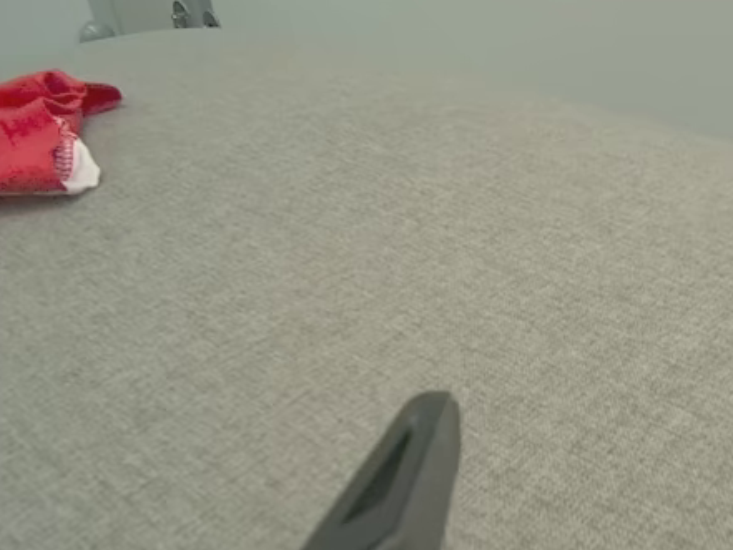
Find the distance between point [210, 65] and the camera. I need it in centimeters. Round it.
47 centimeters
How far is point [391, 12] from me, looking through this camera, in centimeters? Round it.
92 centimeters
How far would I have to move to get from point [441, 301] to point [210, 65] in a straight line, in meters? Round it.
0.29 meters
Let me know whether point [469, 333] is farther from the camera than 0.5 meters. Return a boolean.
False
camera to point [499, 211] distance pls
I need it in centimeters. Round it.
27 centimeters
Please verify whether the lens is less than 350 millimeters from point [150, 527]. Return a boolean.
True
